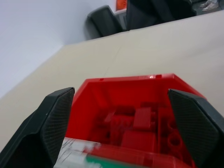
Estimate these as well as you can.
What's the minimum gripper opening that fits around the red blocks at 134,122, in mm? Approximately 27 mm
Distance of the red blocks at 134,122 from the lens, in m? Approximately 0.175 m
